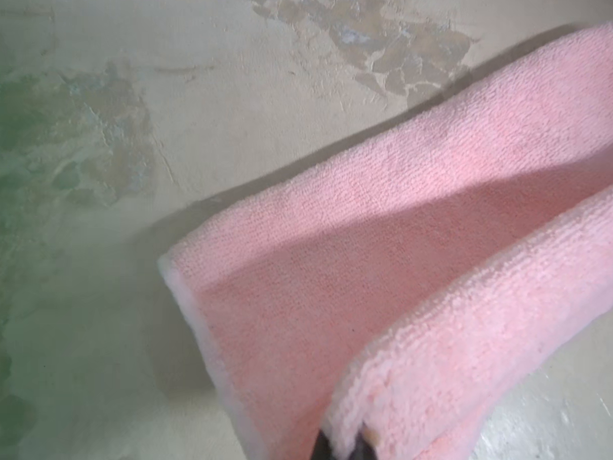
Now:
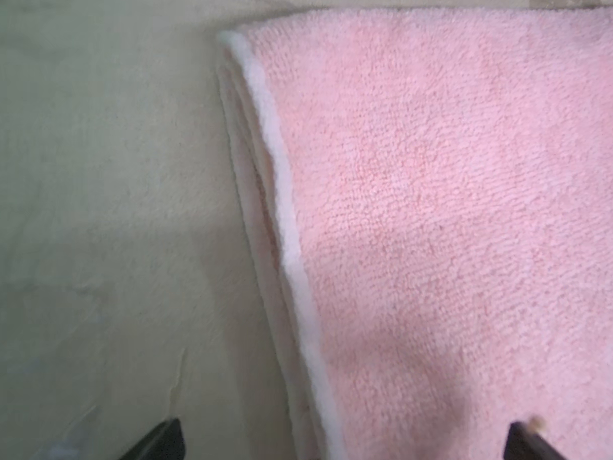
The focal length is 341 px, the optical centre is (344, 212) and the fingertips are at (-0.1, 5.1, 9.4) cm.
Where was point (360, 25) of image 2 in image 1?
[251, 210]
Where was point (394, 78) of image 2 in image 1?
[287, 235]
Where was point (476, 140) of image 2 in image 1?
[366, 253]
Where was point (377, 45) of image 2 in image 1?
[267, 219]
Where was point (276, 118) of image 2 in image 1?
[192, 301]
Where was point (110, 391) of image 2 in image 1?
out of view
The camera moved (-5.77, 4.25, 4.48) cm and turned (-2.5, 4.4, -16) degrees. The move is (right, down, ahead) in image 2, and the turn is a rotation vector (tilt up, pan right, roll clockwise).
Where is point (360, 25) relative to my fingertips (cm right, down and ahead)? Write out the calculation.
Same point in image 1: (251, 210)
Lens distortion: small
With the camera's turn undone = (251, 210) rotated by (2.5, -4.4, 16) degrees = (229, 165)
Shift in y = 165 - 25 = 140 px
Pixels from centre = 165 - 212 = -47 px
Depth = (focal length × move down - pixels from centre × move ahead) / shift = (341 × 4.25 - (-47) × 4.48) / 140 = (1449.25 - (-210.56)) / 140 = 1659.81 / 140 = 11.9 cm
Right of the camera ≈ 0.6 cm
Down from the camera ≈ -6.1 cm
From the fingertips = (right, down, depth) - fingertips = (0.6, -6.1, 11.9) - (-0.1, 5.1, 9.4) = (0.7, -11.2, 2.5) cm
Is that point where the fingertips would close? no
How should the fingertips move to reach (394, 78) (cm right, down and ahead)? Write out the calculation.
Same point in image 1: (287, 235)
Lens distortion: small
With the camera's turn undone = (287, 235) rotated by (2.5, -4.4, 16) degrees = (258, 200)
Shift in x = 258 - 394 = -136 px
Pixels from centre = 258 - 344 = -86 px
Depth = (focal length × move right - pixels from centre × move ahead) / shift = (341 × (-5.77) - (-86) × 4.48) / (-136) = (-1967.57 - (-385.28)) / (-136) = -1582.29 / (-136) = 11.6 cm
Right of the camera ≈ 1.7 cm
Down from the camera ≈ -4.3 cm
From the fingertips = (right, down, depth) - fingertips = (1.7, -4.3, 11.6) - (-0.1, 5.1, 9.4) = (1.8, -9.4, 2.2) cm
Is that point where the fingertips would close? no
